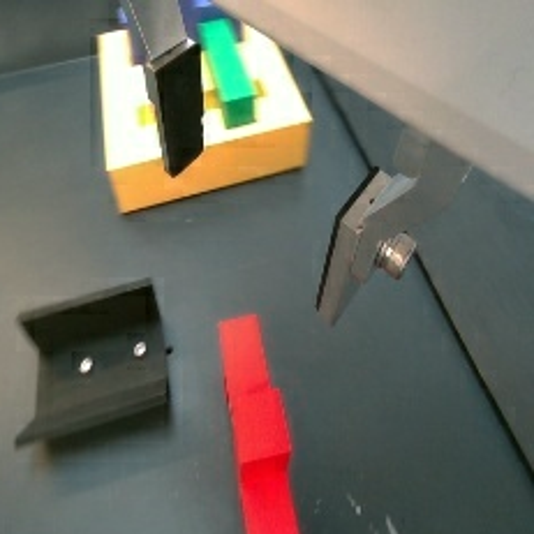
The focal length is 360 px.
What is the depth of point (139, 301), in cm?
33.5
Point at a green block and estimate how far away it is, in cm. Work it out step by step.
Pixel: (236, 91)
Endpoints: (213, 76), (244, 67)
Apparent size = sqrt((244 - 213)**2 + (76 - 67)**2) = 32 px
Real size ~ 3.7 cm
Distance from the camera = focal length * real size / apparent size = 360 * 3.7 / 32 = 41.6 cm
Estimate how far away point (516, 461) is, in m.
0.294
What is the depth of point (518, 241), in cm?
31.0
